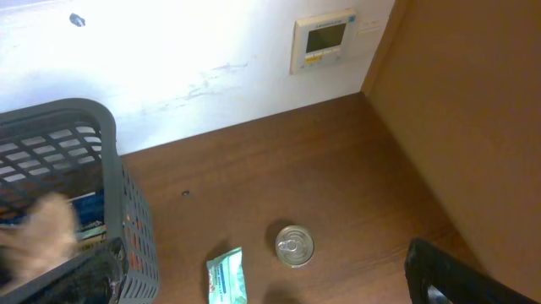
Are my fingertips within 80 cm of the pale green wipes pack? (yes/no) -> yes
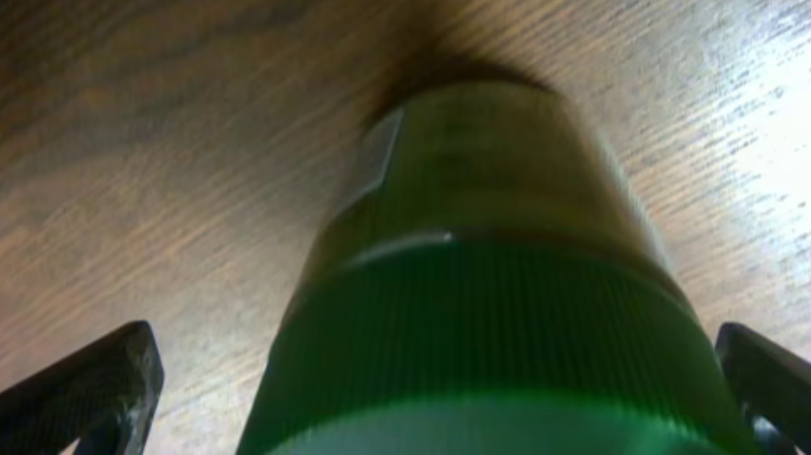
Are my fingertips within 7.8 cm of the can seen at (489,331)? (yes/no) -> yes
